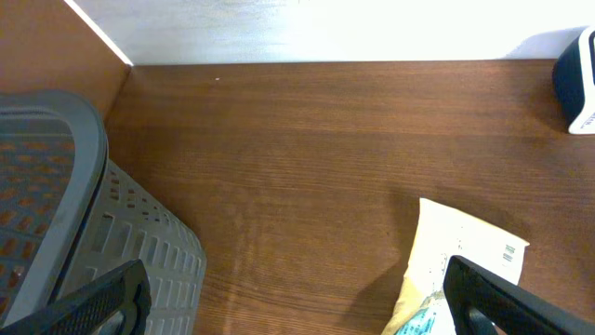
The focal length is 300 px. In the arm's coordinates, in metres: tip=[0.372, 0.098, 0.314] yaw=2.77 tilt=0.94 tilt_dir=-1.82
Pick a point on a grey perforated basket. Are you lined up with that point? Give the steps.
Grey perforated basket: pixel (110, 226)
Going straight down, the gripper lands at: (340, 310)
Error right in the picture ≈ -0.157 m
Error up in the picture ≈ 0.049 m
Picture right, in the arm's axes = (cos(yaw), sin(yaw)) = (cos(2.77), sin(2.77)) = (-0.932, 0.363)
Picture up, in the arm's axes = (-sin(yaw), cos(yaw)) = (-0.363, -0.932)
Move = error right × picture right + error up × picture up = -0.157 × (-0.932, 0.363) + 0.049 × (-0.363, -0.932) = (0.129, -0.103) m
New position = tip + move = (0.372, 0.098) + (0.129, -0.103) = (0.501, -0.005) m
Length of the move = √(0.129² + (-0.103)²) = 0.165 m
Lined up (within 0.02 m)? 0.165 ≥ 0.02, so no
